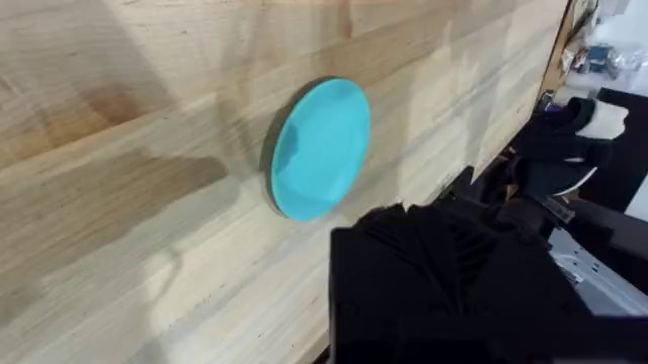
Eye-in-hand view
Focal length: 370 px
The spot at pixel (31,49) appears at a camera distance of 136 mm.
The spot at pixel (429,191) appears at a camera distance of 540 mm.
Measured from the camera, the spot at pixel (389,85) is 341 mm away.
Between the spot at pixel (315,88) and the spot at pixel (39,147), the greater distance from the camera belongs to the spot at pixel (315,88).
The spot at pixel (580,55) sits 1718 mm from the camera.
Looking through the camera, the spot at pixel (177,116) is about 191 mm away.
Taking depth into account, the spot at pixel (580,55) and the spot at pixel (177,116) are 2077 mm apart.
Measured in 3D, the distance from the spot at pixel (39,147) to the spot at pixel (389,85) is 272 mm.
